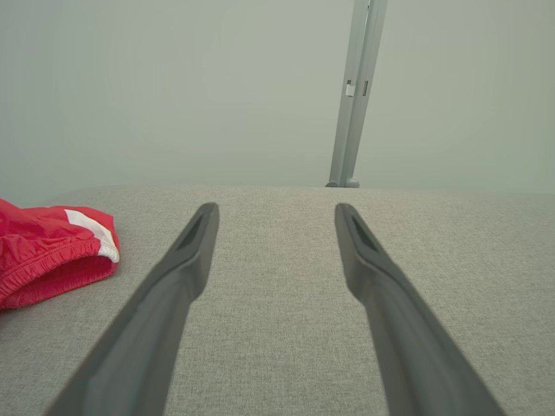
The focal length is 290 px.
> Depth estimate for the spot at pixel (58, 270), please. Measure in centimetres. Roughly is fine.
26 centimetres.
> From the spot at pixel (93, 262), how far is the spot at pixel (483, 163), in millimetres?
955 millimetres.
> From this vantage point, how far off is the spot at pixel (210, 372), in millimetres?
209 millimetres.
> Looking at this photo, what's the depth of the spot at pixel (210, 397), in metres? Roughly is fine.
0.20 metres.
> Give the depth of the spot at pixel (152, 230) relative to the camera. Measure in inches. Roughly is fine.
14 inches.
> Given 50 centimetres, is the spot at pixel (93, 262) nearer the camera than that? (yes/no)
Yes.
